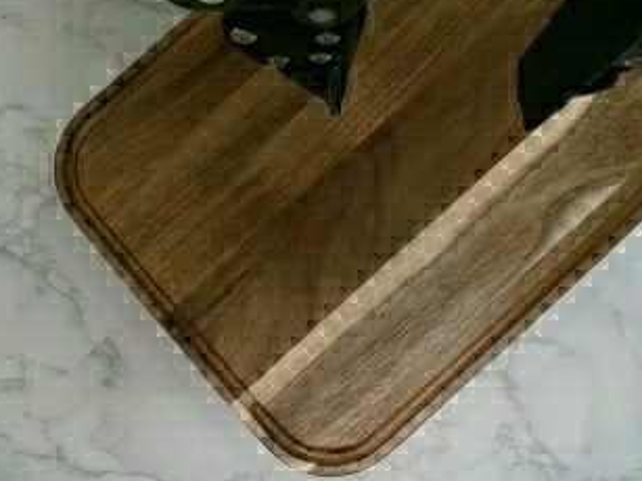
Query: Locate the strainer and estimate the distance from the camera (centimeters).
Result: not in this picture
